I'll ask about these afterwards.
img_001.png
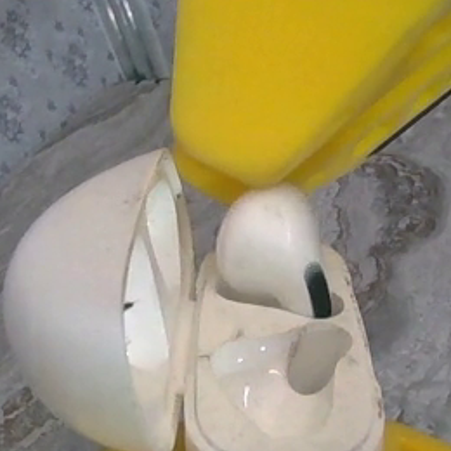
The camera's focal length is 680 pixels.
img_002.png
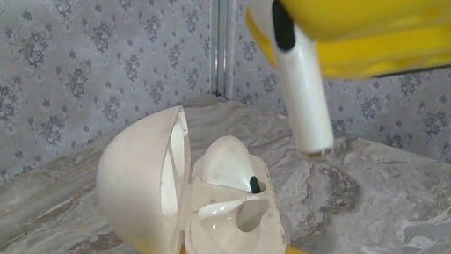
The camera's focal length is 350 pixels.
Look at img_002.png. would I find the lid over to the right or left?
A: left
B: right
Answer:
A
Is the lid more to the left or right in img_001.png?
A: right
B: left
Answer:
B
